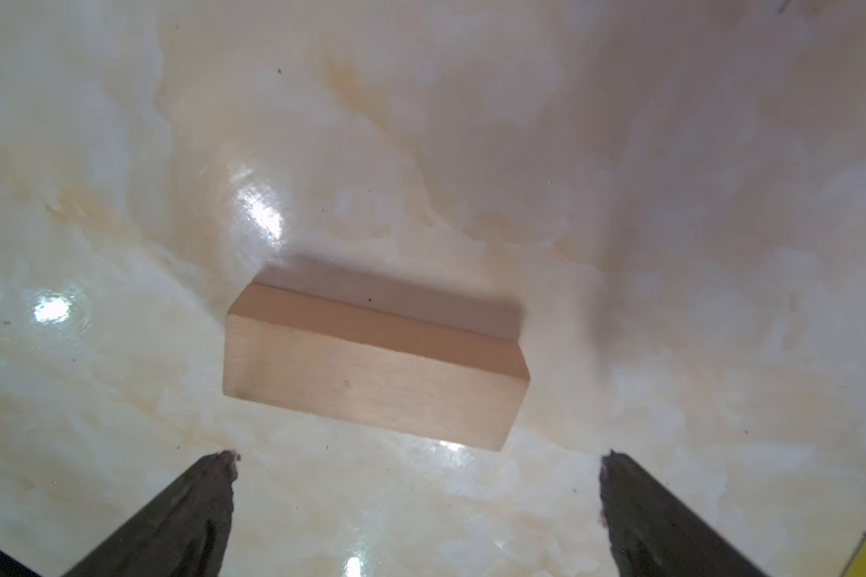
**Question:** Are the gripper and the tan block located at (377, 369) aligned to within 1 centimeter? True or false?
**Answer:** false

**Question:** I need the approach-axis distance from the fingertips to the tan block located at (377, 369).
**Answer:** 1.1 centimeters

